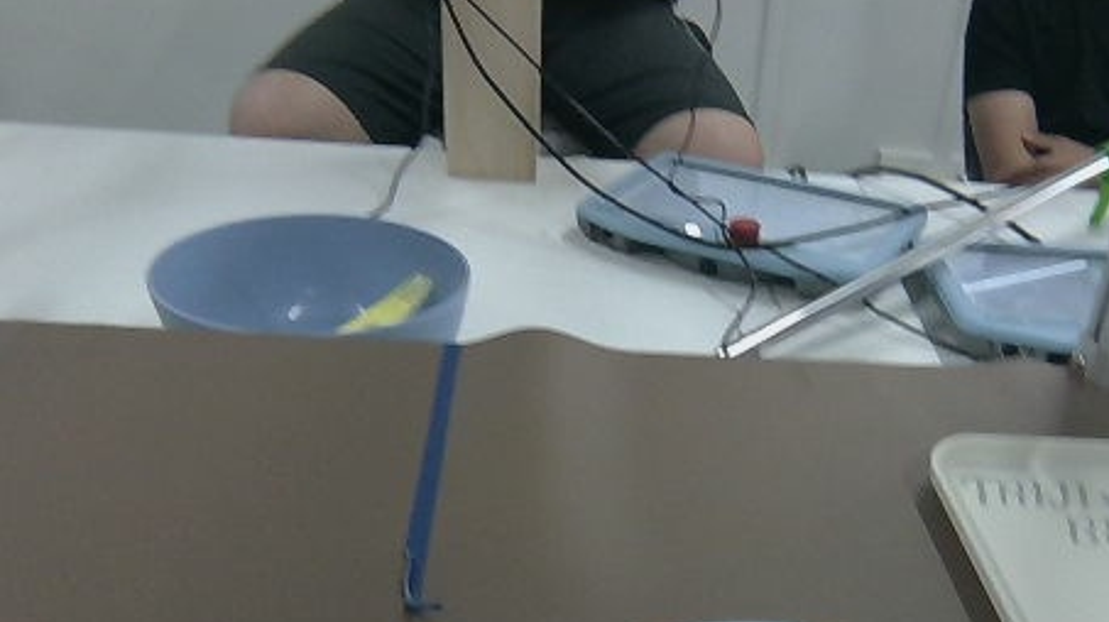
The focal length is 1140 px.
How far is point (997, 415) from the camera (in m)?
0.620
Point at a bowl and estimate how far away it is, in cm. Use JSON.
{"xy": [275, 275], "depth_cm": 77.7}
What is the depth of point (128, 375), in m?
0.577
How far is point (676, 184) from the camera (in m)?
1.124
